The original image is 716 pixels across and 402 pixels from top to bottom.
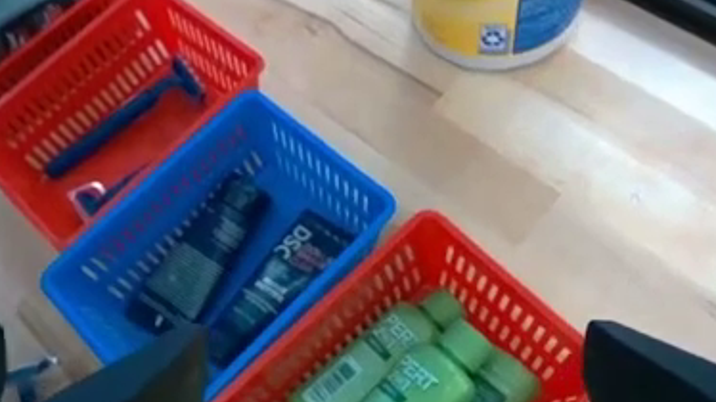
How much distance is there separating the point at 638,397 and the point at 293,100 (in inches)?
13.66

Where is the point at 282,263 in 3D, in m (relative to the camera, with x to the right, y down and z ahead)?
(-0.041, 0.034, 0.340)

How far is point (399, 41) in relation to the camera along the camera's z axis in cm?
42.4

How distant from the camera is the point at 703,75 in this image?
1.251 ft

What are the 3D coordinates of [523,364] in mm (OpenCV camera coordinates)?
(82, 81, 304)

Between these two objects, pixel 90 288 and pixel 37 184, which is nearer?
pixel 90 288

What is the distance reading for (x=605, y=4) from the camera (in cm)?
41.6

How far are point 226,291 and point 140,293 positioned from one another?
50 mm

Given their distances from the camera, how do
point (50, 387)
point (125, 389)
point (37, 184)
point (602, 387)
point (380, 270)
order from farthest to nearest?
point (37, 184) → point (50, 387) → point (380, 270) → point (602, 387) → point (125, 389)

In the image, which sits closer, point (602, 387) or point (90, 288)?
point (602, 387)

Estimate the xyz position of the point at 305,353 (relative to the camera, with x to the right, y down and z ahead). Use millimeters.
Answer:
(-25, 73, 295)

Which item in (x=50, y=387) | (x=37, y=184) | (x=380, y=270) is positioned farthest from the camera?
(x=37, y=184)

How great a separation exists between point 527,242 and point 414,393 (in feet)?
0.40

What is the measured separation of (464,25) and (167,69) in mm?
200

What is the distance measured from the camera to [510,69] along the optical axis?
398 millimetres

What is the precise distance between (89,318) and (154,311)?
4.3cm

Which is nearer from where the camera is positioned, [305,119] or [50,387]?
[50,387]

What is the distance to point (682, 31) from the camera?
0.40 meters

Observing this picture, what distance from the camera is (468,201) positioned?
1.190 feet

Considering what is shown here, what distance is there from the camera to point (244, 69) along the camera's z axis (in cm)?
37.3

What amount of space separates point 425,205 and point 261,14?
193 mm

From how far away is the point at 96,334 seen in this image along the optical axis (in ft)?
0.97

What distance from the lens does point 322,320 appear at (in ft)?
0.94
